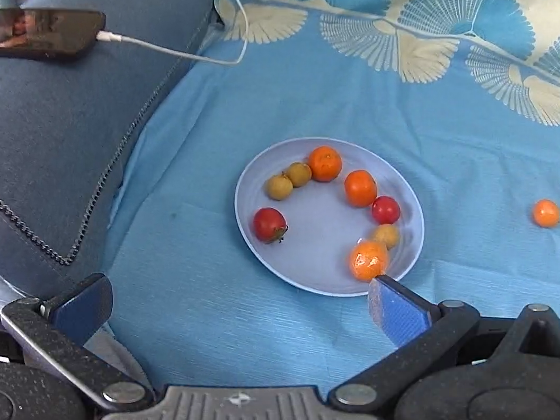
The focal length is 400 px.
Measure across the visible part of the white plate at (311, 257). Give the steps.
Real span ≈ 19.5 cm
Edges: (234, 194), (423, 239)
Span in the image = √((423 − 234)² + (239 − 194)²) = 194 px
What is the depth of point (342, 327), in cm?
32.0
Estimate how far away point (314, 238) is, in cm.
38.0
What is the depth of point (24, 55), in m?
0.298
